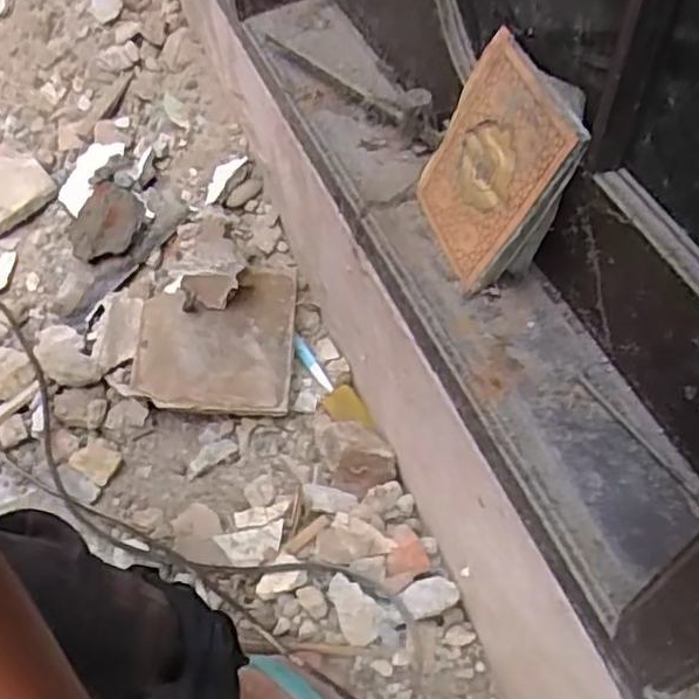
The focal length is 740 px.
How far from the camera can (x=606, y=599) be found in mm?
456

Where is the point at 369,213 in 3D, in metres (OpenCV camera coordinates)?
(0.018, -0.118, 0.636)

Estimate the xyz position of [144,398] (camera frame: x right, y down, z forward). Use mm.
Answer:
(-262, 62, 938)

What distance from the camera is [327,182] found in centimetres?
69.2

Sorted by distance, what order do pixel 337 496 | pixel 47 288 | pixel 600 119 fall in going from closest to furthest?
pixel 600 119
pixel 337 496
pixel 47 288

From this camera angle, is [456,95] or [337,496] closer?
[456,95]

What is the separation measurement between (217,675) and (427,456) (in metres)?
0.31

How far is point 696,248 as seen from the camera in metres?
0.44

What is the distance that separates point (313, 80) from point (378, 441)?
0.41m

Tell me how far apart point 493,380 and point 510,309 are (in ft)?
0.22

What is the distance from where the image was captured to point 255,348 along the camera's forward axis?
93.6 cm

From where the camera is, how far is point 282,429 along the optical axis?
0.94 m

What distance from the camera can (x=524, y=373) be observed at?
0.55m

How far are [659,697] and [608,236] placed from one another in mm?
287

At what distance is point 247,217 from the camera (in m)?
1.04

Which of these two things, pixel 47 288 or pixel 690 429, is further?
pixel 47 288

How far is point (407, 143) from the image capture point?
2.214 ft

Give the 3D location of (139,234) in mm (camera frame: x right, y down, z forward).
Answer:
(-294, -161, 1029)

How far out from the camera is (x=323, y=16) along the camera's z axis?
79.7cm

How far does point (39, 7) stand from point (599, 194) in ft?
3.89

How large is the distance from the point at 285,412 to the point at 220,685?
1.429 feet

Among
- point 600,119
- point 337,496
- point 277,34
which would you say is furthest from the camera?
point 337,496

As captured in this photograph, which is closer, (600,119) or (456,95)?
(600,119)
